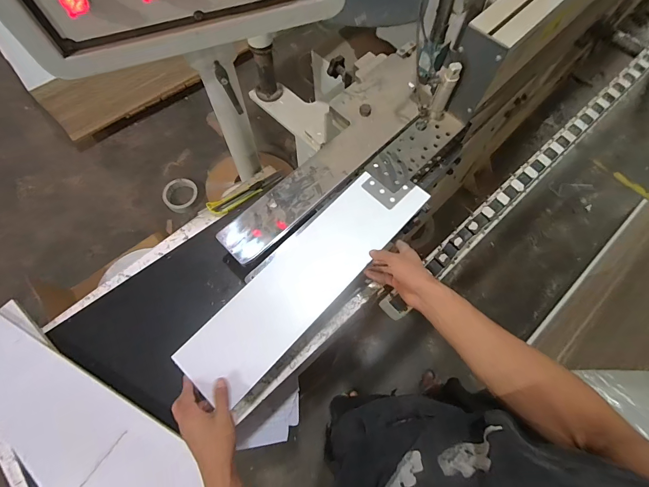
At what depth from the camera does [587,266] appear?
1.481m

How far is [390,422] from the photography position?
1.728 ft

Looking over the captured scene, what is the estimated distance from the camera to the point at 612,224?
1569mm

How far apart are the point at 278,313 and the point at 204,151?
1.403 metres

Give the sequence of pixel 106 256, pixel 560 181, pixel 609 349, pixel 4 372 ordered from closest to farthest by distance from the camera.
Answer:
pixel 4 372 < pixel 609 349 < pixel 106 256 < pixel 560 181

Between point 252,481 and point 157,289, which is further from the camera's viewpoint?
point 252,481

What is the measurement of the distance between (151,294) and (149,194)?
118.2cm

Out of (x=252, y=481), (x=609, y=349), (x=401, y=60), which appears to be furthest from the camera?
(x=252, y=481)

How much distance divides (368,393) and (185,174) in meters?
1.398

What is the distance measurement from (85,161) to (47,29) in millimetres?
1652

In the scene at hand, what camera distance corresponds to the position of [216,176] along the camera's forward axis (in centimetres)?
156.6

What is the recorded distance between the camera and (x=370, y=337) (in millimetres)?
1456

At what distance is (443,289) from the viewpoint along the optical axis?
48.8 centimetres

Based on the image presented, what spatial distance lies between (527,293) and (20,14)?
1770 mm

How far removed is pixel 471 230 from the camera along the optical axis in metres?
0.678

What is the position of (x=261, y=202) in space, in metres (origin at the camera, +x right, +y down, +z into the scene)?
(-0.128, -0.084, 0.680)

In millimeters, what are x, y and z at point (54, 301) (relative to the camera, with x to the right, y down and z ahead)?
(-1031, 220, 1271)

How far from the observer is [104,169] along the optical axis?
5.546 feet

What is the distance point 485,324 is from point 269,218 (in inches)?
16.72

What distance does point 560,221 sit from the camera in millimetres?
1611

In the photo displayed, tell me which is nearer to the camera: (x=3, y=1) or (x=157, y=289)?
(x=3, y=1)

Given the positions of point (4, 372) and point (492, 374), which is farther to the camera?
point (4, 372)

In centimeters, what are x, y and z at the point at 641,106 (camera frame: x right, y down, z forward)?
(172.4, -74.4, 181.1)
